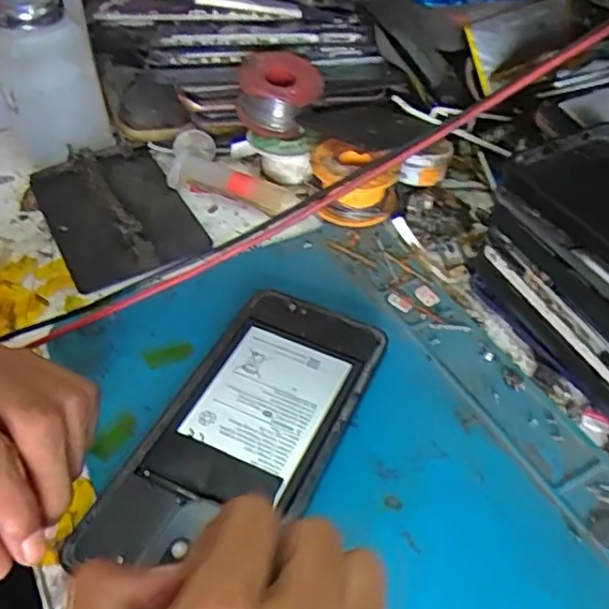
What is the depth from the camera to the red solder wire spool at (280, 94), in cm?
40.9
